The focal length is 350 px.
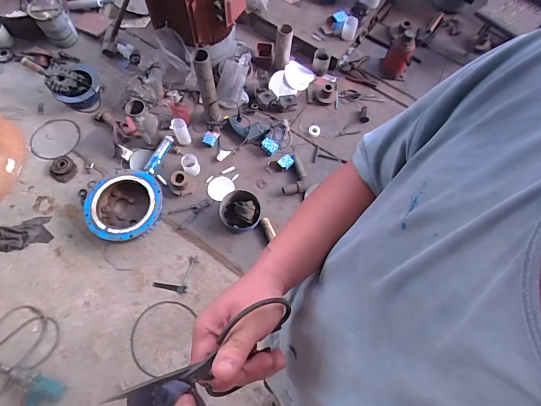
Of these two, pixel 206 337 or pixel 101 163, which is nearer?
pixel 206 337

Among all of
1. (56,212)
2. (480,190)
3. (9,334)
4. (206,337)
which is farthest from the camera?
(56,212)

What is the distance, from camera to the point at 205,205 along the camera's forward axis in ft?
6.033

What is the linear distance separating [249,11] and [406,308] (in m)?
2.692

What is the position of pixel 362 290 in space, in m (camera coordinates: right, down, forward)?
(0.089, 0.084, 0.335)

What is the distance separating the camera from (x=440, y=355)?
24.0 centimetres

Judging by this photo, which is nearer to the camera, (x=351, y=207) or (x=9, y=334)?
(x=351, y=207)

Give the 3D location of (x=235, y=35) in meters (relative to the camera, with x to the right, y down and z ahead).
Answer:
(-0.252, -1.207, 2.491)

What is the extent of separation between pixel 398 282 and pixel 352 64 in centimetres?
233.0

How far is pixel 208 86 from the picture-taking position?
1.778 metres

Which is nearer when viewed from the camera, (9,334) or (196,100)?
(9,334)

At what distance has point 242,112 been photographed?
210.8 centimetres

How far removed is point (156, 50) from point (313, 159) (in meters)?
1.348

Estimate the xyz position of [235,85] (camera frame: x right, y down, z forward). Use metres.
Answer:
(-0.215, -0.708, 2.091)

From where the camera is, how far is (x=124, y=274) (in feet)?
5.524

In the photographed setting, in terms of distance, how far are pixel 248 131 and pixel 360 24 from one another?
113.3cm

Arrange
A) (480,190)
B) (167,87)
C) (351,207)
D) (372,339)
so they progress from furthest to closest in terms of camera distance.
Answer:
1. (167,87)
2. (351,207)
3. (372,339)
4. (480,190)

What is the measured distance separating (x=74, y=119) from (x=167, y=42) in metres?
0.740

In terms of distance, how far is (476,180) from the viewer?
0.257 m

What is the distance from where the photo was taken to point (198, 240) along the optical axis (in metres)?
1.770

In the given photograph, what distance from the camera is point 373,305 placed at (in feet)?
1.028

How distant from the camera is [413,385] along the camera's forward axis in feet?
0.832

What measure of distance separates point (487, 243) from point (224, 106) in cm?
206.8
